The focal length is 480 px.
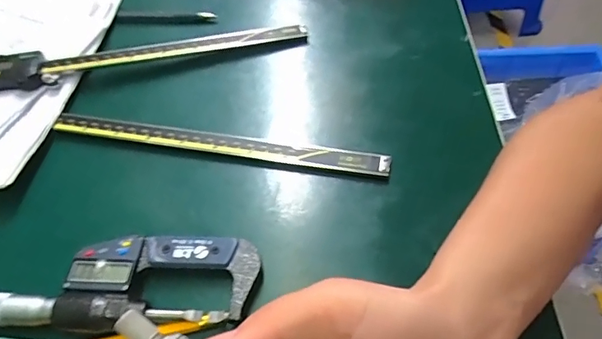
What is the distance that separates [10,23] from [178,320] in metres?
0.309

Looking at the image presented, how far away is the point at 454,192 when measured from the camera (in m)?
0.309

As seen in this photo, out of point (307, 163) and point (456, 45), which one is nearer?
point (307, 163)

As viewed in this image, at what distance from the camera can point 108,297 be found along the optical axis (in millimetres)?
269

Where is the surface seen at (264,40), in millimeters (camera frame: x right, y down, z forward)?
(-30, -104, 387)

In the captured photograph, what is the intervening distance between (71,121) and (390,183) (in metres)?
0.237

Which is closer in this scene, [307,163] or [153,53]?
[307,163]

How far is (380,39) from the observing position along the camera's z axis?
1.266ft

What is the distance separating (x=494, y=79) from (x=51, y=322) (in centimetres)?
79.4

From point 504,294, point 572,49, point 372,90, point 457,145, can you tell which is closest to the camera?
point 504,294

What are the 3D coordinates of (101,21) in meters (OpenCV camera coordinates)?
(-0.168, -0.124, 0.402)

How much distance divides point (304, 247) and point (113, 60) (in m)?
0.215

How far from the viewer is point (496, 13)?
1348 millimetres

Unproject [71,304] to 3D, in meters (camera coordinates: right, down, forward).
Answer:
(-0.128, 0.076, 0.268)

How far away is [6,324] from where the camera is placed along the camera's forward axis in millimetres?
267

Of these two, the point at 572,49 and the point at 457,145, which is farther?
the point at 572,49

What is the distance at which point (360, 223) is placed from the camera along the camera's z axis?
0.306 metres

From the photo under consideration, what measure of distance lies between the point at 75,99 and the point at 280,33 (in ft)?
0.560

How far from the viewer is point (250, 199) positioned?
0.316 m

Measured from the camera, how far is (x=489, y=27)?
54.14 inches

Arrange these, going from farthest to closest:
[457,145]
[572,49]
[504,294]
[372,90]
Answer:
[572,49], [372,90], [457,145], [504,294]

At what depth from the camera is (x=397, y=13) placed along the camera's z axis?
39.4cm
